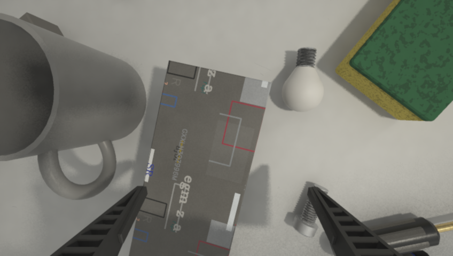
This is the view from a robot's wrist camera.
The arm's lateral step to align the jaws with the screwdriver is 0.13 m right.
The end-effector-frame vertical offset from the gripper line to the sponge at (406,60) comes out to 0.07 m up.
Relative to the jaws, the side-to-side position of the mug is 0.08 m left.
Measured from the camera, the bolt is 0.18 m away.
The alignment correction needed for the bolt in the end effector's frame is 0.06 m right and 0.05 m down.
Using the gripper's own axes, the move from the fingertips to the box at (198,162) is 0.02 m left, 0.01 m up and 0.01 m forward.
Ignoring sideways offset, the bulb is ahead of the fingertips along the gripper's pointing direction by 0.05 m.
